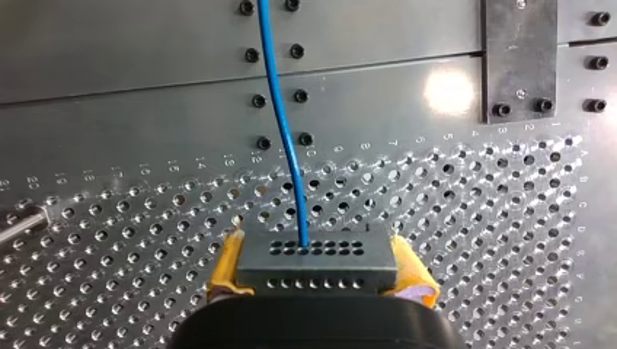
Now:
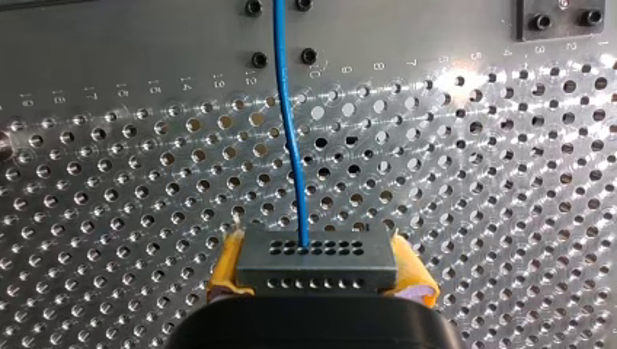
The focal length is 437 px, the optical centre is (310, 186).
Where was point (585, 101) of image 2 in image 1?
[542, 171]
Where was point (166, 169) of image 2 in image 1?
[182, 234]
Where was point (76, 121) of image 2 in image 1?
[104, 195]
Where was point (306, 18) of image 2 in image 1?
[304, 108]
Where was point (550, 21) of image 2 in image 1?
[510, 108]
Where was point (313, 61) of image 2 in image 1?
[310, 143]
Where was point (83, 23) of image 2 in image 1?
[111, 114]
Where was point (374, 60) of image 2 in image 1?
[362, 140]
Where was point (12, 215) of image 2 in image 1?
[45, 276]
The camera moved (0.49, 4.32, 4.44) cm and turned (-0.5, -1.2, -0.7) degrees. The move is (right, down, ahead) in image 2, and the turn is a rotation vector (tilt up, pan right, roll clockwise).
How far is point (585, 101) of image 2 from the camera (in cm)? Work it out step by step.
Match in image 1: (542, 171)
Lens distortion: small
Without the rotation = (542, 171) rotated by (0.5, 1.2, 0.7) degrees = (554, 170)
Parallax in y = 170 - 101 = 69 px
Pixels from centre = 170 - 186 = -16 px
Depth = (focal length · move down - pixels from centre · move ahead) / parallax = (437 · 4.32 - (-16) · 4.44) / 69 = (1887.84 - (-71.04)) / 69 = 1958.88 / 69 = 28.4 cm
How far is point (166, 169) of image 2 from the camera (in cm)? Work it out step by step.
Match in image 1: (182, 234)
Lens distortion: small
Without the rotation = (182, 234) rotated by (0.5, 1.2, 0.7) degrees = (191, 228)
Parallax in y = 228 - 169 = 59 px
Pixels from centre = 228 - 186 = 42 px
Depth = (focal length · move down - pixels from centre · move ahead) / parallax = (437 · 4.32 - 42 · 4.44) / 59 = (1887.84 - 186.48) / 59 = 1701.36 / 59 = 28.8 cm
